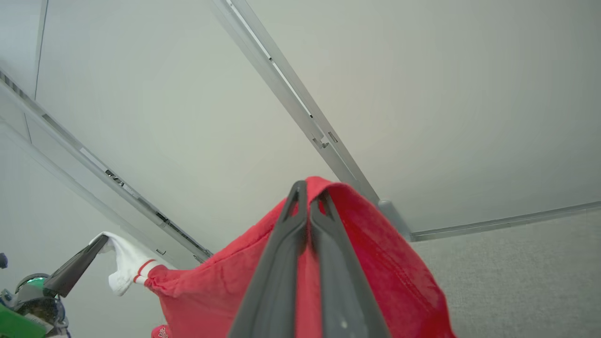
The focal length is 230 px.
From where this photo was taken, how far away is the surface at 99,215?
1. 1865 mm
2. 855 mm
3. 4070 mm
4. 8880 mm
Answer: 2. 855 mm
Quick one: depth of the surface at 419,121?
1. 518 mm
2. 874 mm
Answer: 1. 518 mm
How far from the surface at 203,30 is the surface at 529,108?
1. 1848 mm
2. 1163 mm
3. 731 mm
4. 2938 mm
Answer: 3. 731 mm
In the actual world, the surface at 312,25 is how far from the surface at 169,193?
1. 972 mm
2. 1767 mm
Answer: 1. 972 mm
